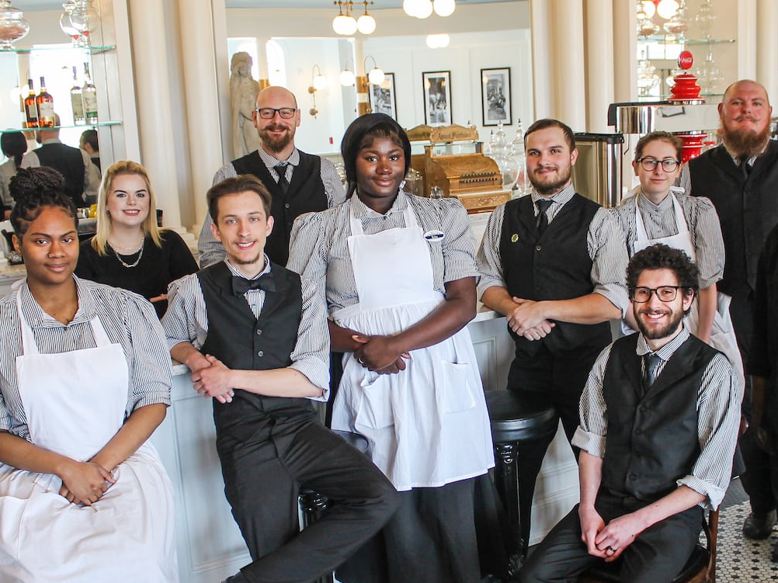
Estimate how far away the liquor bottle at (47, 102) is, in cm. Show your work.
Edges: (40, 76), (48, 127)
Physical span: about 24.3 cm
Span in the image = sqrt((48 - 40)^2 + (127 - 76)^2) = 52 px
Focal length: about 980 px
Depth = focal length * physical span / span in the image = 980 * 24.3 / 52 = 458.0 cm
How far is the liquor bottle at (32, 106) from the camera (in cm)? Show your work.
Edges: (28, 78), (33, 128)
Physical span: about 23.8 cm
Span in the image = sqrt((33 - 28)^2 + (128 - 78)^2) = 50 px
Depth = focal length * physical span / span in the image = 980 * 23.8 / 50 = 466.5 cm
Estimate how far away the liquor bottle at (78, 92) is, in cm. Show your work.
Edges: (73, 66), (79, 124)
Physical span: about 28.2 cm
Span in the image = sqrt((79 - 73)^2 + (124 - 66)^2) = 58 px
Depth = focal length * physical span / span in the image = 980 * 28.2 / 58 = 476.5 cm
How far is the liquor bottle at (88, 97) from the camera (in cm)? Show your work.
Edges: (87, 62), (91, 124)
Physical span: about 30.3 cm
Span in the image = sqrt((91 - 87)^2 + (124 - 62)^2) = 62 px
Depth = focal length * physical span / span in the image = 980 * 30.3 / 62 = 478.9 cm
